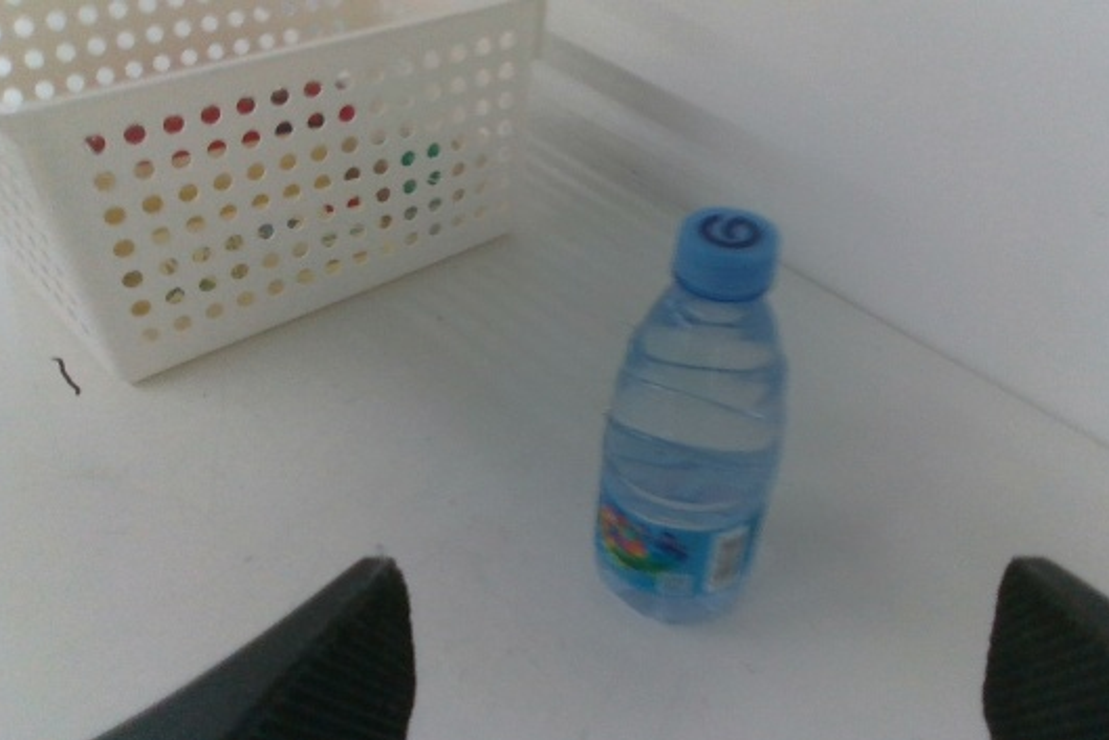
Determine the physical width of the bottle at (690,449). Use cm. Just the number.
6.1
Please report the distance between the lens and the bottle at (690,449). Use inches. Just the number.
12.1
